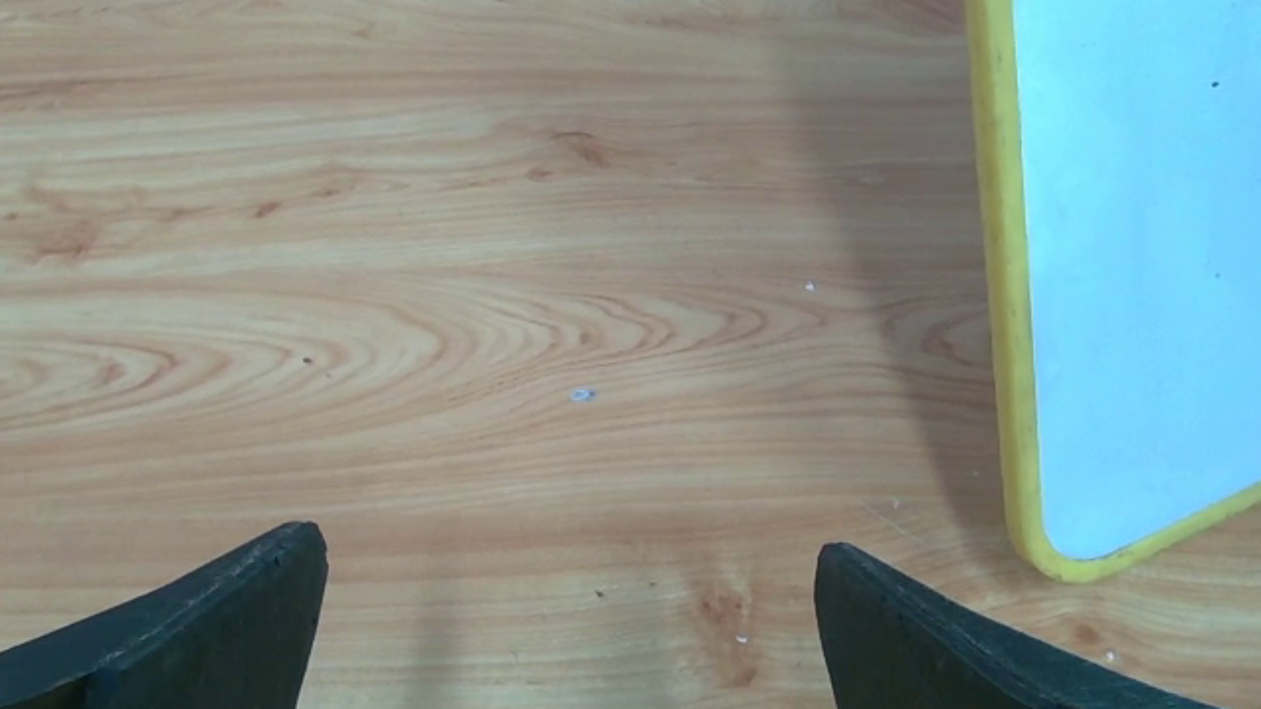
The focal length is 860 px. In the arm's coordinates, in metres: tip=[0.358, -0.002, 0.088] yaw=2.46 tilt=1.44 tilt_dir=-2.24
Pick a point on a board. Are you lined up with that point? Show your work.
Board: at (1184, 86)
Where the gripper would land, going straight down: (586, 683)
Gap right in the image ≈ 0.112 m
Gap up in the image ≈ 0.076 m
Image right, in the arm's axes = (cos(yaw), sin(yaw)) = (cos(2.46), sin(2.46)) = (-0.777, 0.630)
Image up, in the arm's axes = (-sin(yaw), cos(yaw)) = (-0.630, -0.777)
Move = gap right × image right + gap up × image up = 0.112 × (-0.777, 0.630) + 0.076 × (-0.630, -0.777) = (-0.135, 0.012) m
Goal = tip + move = (0.358, -0.002) + (-0.135, 0.012) = (0.223, 0.010) m
Distance to move = √((-0.135)² + 0.012²) = 0.136 m
Lined up (within 0.02 m)? 0.136 ≥ 0.02, so no
